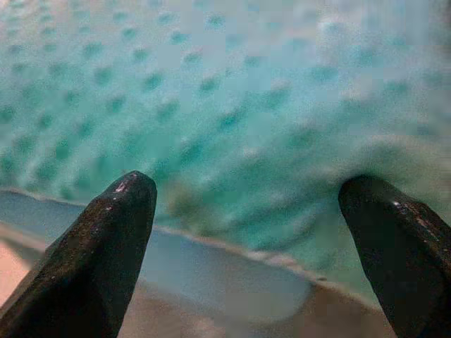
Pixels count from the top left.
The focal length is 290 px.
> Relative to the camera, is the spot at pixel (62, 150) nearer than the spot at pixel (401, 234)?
no
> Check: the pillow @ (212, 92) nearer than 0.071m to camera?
no
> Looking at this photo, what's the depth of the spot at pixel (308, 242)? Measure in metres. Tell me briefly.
0.105m, roughly.
